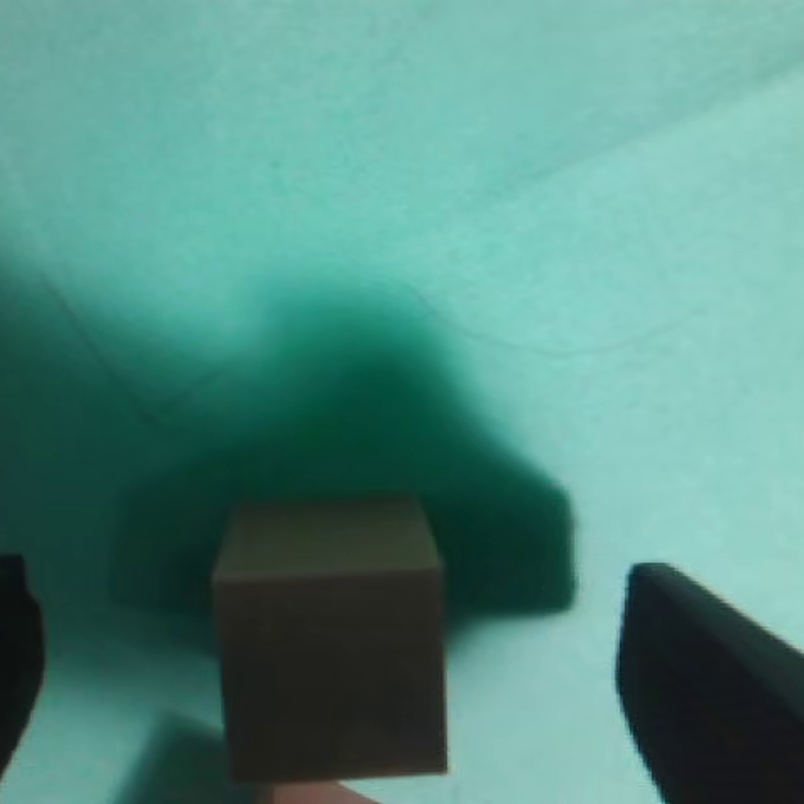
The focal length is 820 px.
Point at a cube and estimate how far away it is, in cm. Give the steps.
Location: (327, 587)
Endpoints: (220, 646), (442, 633)
Apparent size = sqrt((442 - 220)**2 + (646 - 633)**2) = 222 px
Physical size ~ 2.9 cm
Depth = focal length * physical size / apparent size = 820 * 2.9 / 222 = 10.7 cm
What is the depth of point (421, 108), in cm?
12.6
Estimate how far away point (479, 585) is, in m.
0.137
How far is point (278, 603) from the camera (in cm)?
10.7
